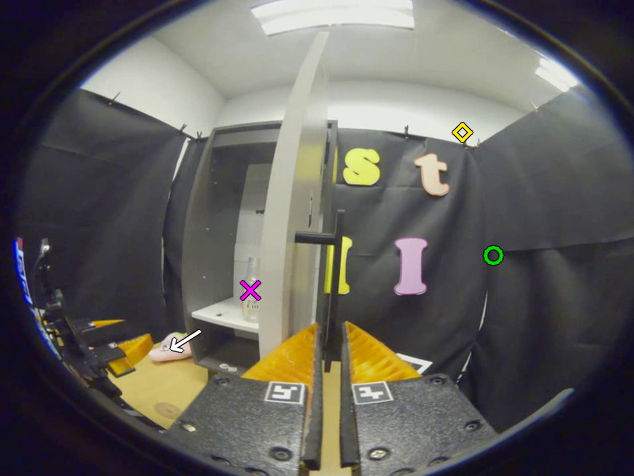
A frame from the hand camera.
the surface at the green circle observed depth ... 66.2cm
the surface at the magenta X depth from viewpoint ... 49.5cm
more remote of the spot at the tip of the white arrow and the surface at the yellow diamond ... the surface at the yellow diamond
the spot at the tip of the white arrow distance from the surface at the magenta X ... 57.2cm
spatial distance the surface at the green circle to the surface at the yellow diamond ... 83.5cm
